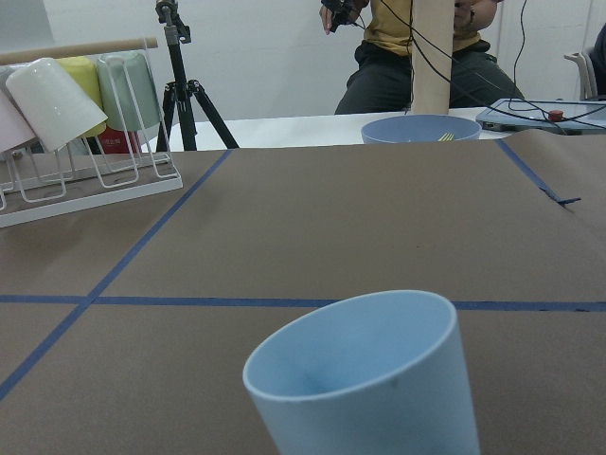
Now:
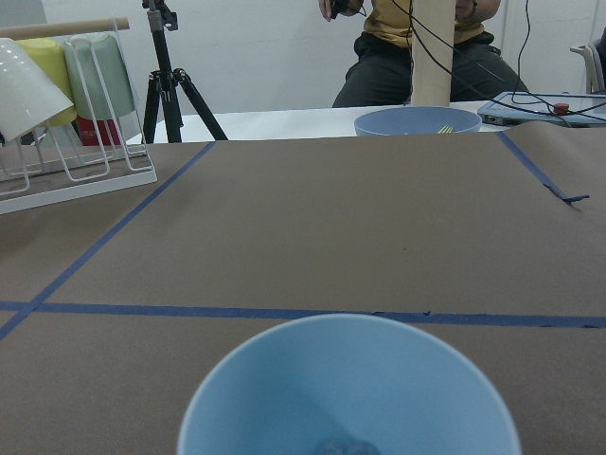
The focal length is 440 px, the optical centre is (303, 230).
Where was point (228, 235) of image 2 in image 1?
[257, 236]
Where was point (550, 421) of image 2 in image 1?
[548, 384]
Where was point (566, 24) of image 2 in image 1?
[560, 31]
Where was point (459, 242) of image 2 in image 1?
[466, 240]
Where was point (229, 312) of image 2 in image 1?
[267, 302]
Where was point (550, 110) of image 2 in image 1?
[545, 117]
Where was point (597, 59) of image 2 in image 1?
[590, 66]
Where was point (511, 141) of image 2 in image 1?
[510, 148]
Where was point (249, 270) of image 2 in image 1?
[280, 266]
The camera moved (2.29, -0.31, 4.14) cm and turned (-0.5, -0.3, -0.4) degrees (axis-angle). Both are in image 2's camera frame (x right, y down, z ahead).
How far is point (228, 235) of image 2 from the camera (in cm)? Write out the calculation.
Match in image 1: (257, 236)
Lens distortion: small
Corrected for the turn = (257, 236) rotated by (0.5, 0.3, 0.4) degrees = (259, 232)
Disparity in x = 259 − 228 = 31 px
Pixels from centre = 259 − 303 = -44 px
Depth = (focal length × move right − pixels from centre × move ahead) ÷ disparity = (440 × 2.29 − (-44) × 4.14) ÷ 31 = (1007.6 − (-182.16)) ÷ 31 = 1189.76 ÷ 31 = 38.4 cm
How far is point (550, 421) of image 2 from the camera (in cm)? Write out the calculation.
Match in image 1: (548, 384)
Lens distortion: small
Corrected for the turn = (548, 384) rotated by (0.5, 0.3, 0.4) degrees = (549, 382)
Disparity in y = 382 − 421 = -39 px
Pixels from centre = 382 − 230 = 152 px
Depth = (focal length × move down − pixels from centre × move ahead) ÷ disparity = (440 × (-0.31) − 152 × 4.14) ÷ (-39) = (-136.4 − 629.28) ÷ (-39) = -765.68 ÷ (-39) = 19.6 cm
